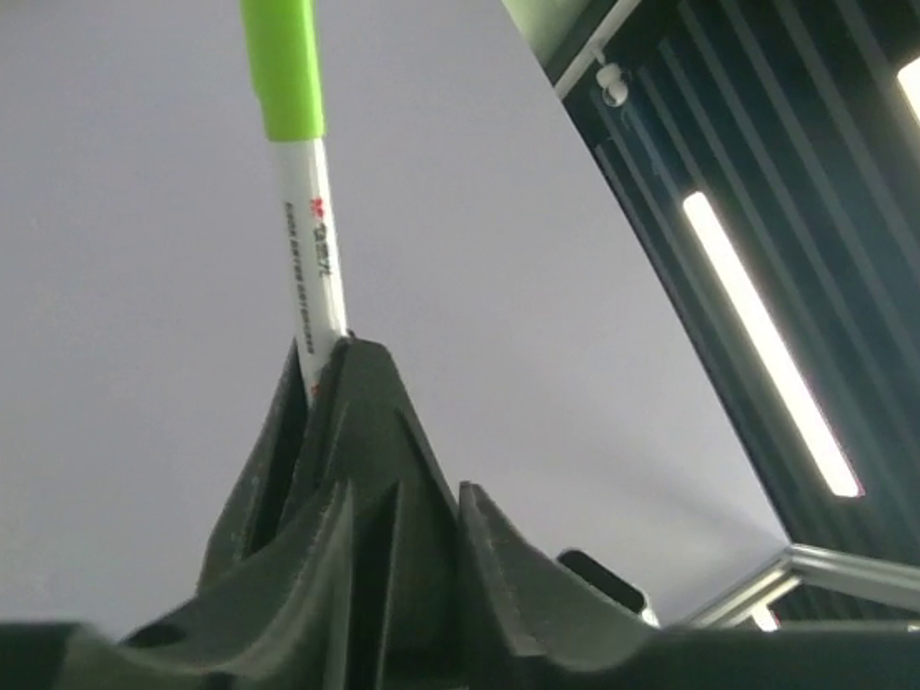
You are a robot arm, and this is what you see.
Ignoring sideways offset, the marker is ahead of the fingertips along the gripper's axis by 45 millimeters.
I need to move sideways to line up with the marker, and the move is 21 millimeters left.
